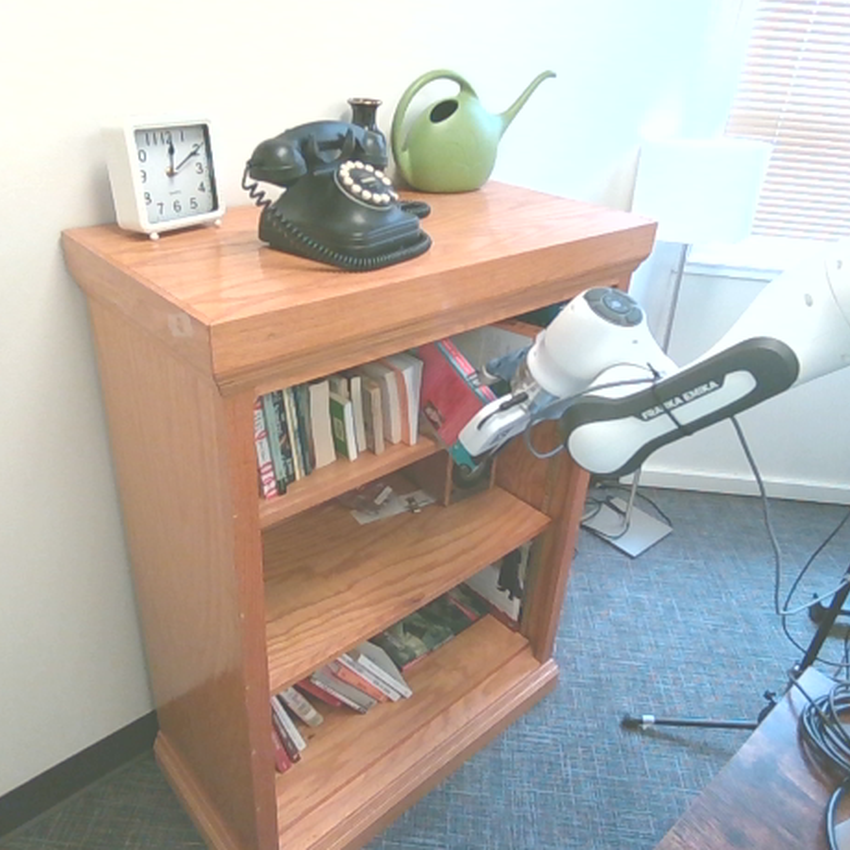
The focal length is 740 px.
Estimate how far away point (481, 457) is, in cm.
107.1
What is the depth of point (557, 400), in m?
0.904
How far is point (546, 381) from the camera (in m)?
0.894
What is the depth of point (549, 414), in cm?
92.9
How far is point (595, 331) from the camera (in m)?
0.819
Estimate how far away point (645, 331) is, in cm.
82.8
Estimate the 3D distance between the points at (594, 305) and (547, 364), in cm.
9.5
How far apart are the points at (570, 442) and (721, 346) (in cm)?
18.5
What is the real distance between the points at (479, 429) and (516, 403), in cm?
5.6
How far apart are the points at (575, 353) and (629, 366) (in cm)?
6.1
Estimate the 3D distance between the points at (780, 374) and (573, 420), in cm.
20.7
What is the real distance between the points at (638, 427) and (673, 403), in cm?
4.6
